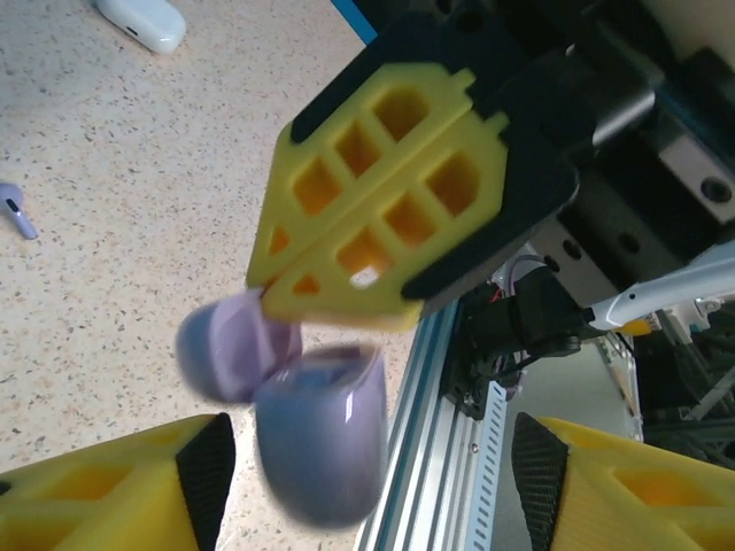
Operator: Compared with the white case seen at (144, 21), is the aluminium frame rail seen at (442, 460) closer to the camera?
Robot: no
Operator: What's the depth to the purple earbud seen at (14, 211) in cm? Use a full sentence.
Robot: The camera is separated from the purple earbud seen at (14, 211) by 23.9 centimeters.
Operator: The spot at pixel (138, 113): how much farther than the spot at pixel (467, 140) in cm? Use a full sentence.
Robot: Measured from the camera, the spot at pixel (138, 113) sits behind the spot at pixel (467, 140) by 23.6 centimeters.
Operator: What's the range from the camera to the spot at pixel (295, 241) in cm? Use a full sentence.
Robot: The spot at pixel (295, 241) is at a depth of 9.7 centimeters.
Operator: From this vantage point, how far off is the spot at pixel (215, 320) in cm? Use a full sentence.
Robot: The z-distance from the camera to the spot at pixel (215, 320) is 7.8 centimeters.
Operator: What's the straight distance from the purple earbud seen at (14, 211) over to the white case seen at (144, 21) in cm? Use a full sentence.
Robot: From the purple earbud seen at (14, 211) to the white case seen at (144, 21) it is 17.9 centimeters.
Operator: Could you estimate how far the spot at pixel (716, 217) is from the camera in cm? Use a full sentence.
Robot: The distance from the camera to the spot at pixel (716, 217) comes out to 9.5 centimeters.
